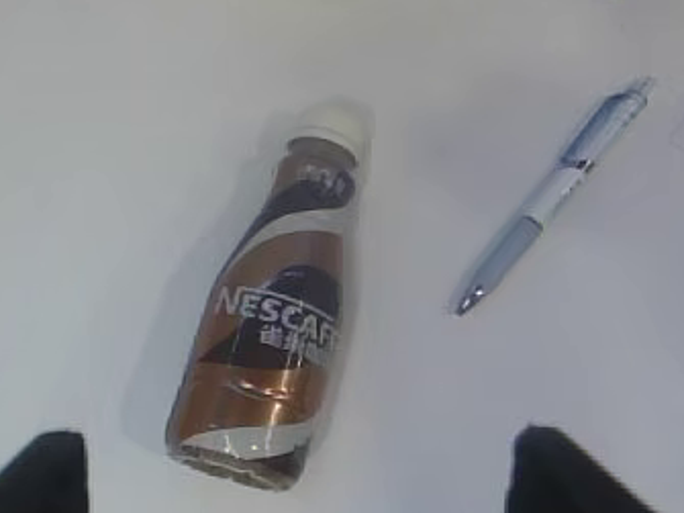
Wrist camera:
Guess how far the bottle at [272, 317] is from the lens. around 39.5 cm
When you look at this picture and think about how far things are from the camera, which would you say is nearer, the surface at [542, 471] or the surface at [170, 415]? the surface at [542, 471]
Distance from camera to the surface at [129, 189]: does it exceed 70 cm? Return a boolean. false
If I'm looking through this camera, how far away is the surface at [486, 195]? around 47.4 cm
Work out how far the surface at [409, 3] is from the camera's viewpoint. around 49.8 cm
